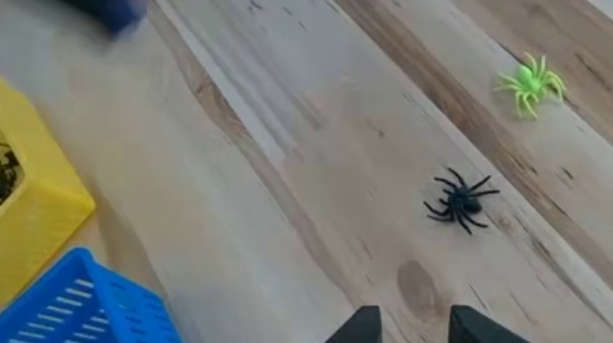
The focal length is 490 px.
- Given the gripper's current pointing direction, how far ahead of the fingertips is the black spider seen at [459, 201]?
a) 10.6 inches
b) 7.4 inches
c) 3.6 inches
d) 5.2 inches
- d) 5.2 inches
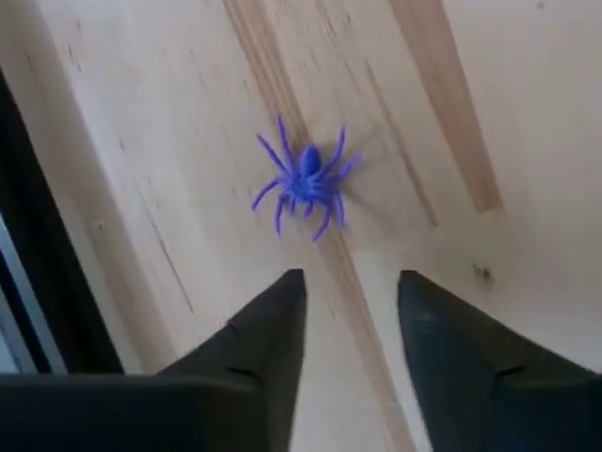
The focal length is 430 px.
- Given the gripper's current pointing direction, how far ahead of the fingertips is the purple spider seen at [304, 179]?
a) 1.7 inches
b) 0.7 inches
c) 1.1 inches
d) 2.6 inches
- b) 0.7 inches
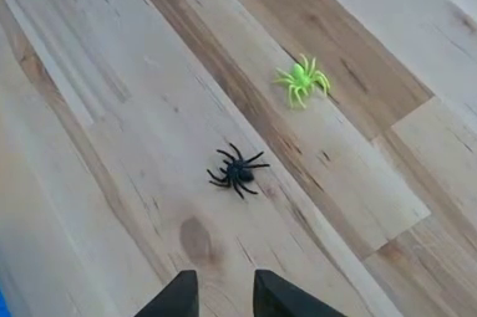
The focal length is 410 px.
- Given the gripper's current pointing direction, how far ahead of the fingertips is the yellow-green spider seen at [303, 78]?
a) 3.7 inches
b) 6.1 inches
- b) 6.1 inches
